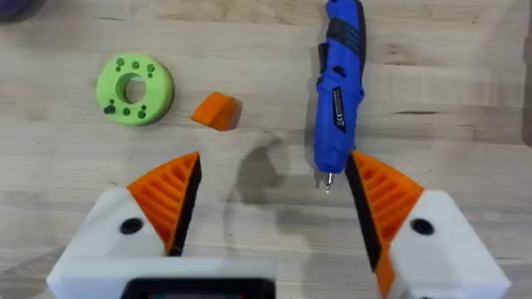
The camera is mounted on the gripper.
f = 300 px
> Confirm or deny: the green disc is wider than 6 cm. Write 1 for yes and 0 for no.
1
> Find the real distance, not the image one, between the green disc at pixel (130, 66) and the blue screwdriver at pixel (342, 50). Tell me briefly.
approx 25.3 cm
